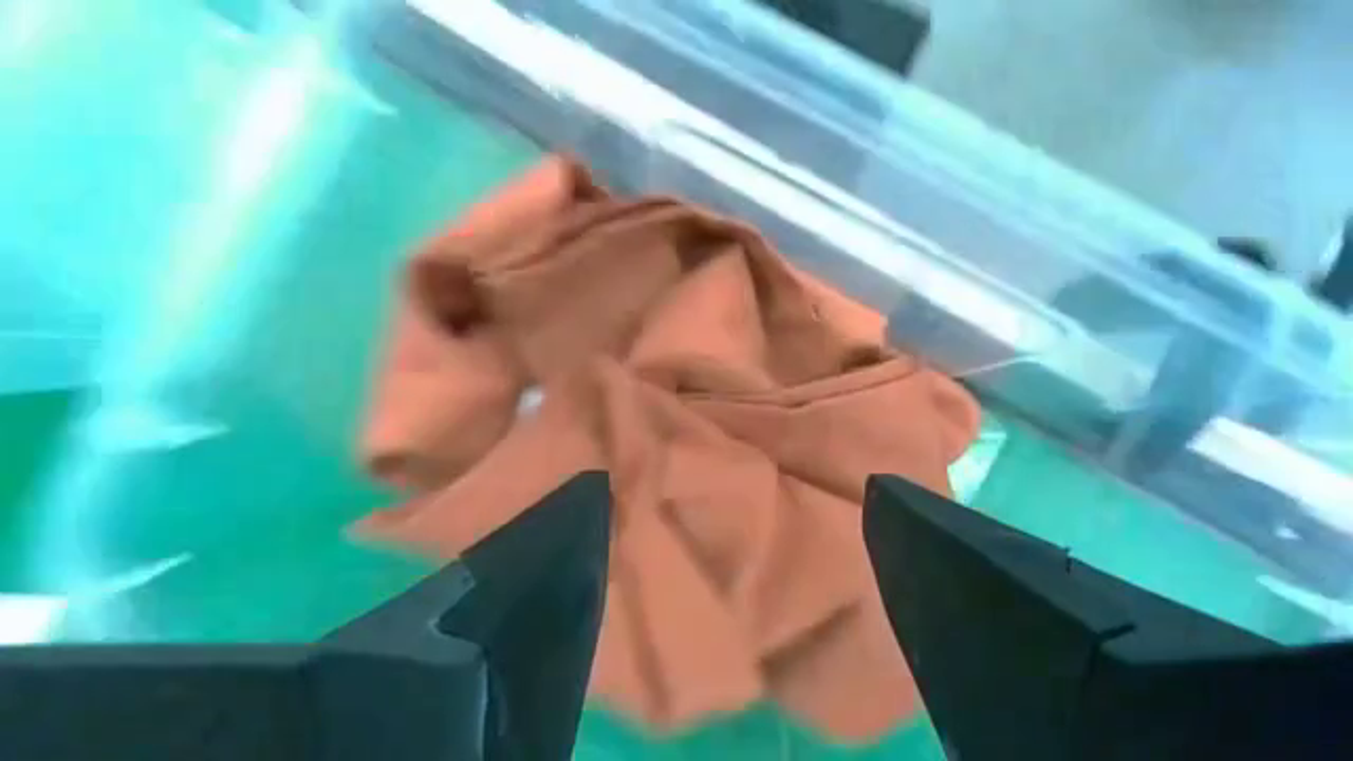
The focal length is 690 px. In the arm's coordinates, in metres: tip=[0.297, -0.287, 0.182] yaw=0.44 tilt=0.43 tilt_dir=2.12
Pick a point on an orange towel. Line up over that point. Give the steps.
Orange towel: pixel (618, 305)
Where the gripper would land: (732, 457)
Error right in the picture ~ -0.042 m
Error up in the picture ~ 0.057 m
Picture right, in the arm's axes = (cos(yaw), sin(yaw)) = (cos(0.44), sin(0.44)) = (0.905, 0.426)
Picture up, in the arm's axes = (-sin(yaw), cos(yaw)) = (-0.426, 0.905)
Move = error right * picture right + error up * picture up = -0.042 * (0.905, 0.426) + 0.057 * (-0.426, 0.905) = (-0.062, 0.034) m
Target = tip + move = (0.297, -0.287) + (-0.062, 0.034) = (0.235, -0.253) m
Length of the move = sqrt((-0.062)**2 + 0.034**2) = 0.071 m
Lined up to begin with (within 0.02 m)? 0.071 >= 0.02, so no
